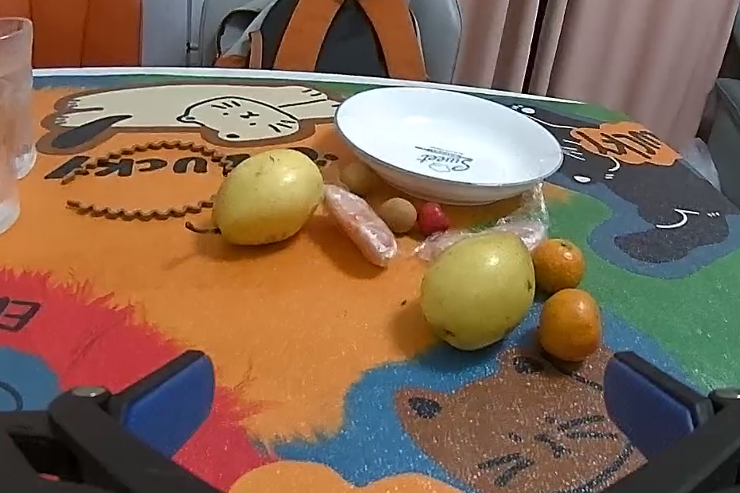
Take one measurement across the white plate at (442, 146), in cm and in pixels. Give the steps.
Physical size ≈ 19.4 cm
Edges: (337, 127), (559, 165)
Size in the image = √((559 - 337)² + (165 - 127)²) = 225 px
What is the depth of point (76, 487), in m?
0.060
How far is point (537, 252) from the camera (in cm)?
40.0
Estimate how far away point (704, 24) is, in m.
1.951
